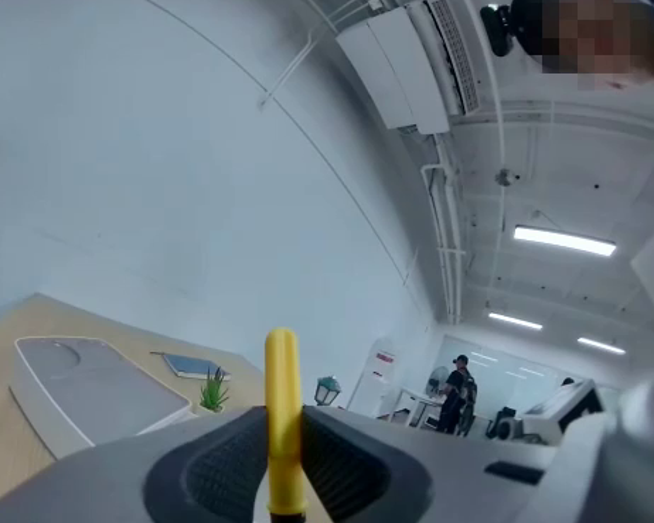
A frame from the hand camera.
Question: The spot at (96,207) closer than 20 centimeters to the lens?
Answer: no

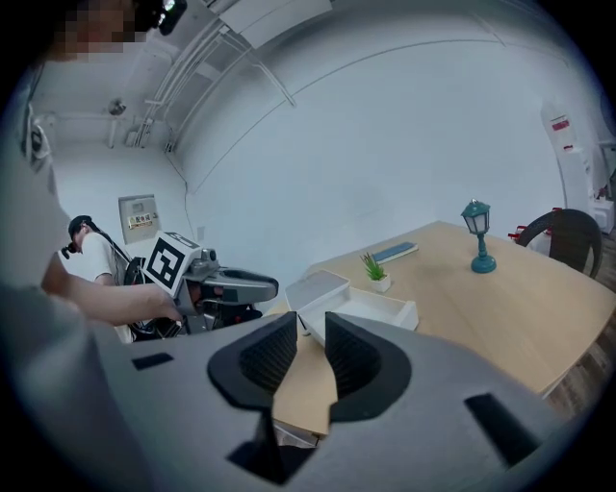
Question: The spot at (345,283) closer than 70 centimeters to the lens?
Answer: yes

